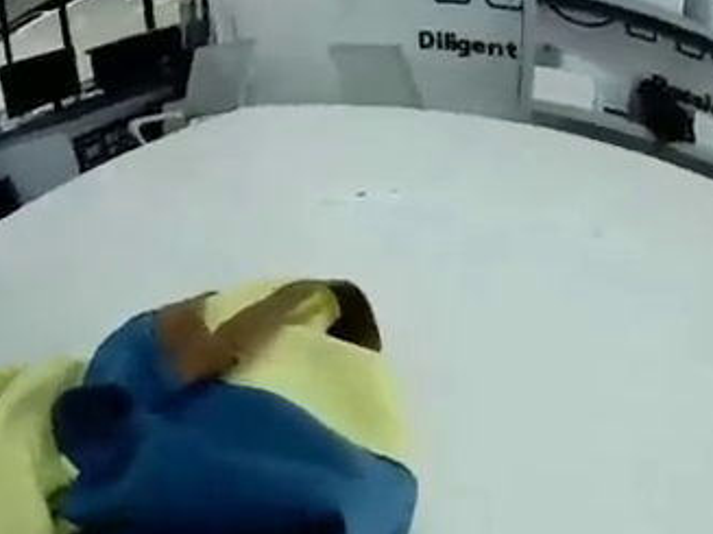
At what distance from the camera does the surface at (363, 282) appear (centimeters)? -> 29.9 cm
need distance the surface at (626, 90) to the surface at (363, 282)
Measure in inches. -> 90.4 in
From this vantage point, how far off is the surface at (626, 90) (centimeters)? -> 189.8 cm
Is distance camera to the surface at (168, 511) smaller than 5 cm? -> no
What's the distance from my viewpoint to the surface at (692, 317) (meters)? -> 0.281 m
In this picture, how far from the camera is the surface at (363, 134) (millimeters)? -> 714 mm
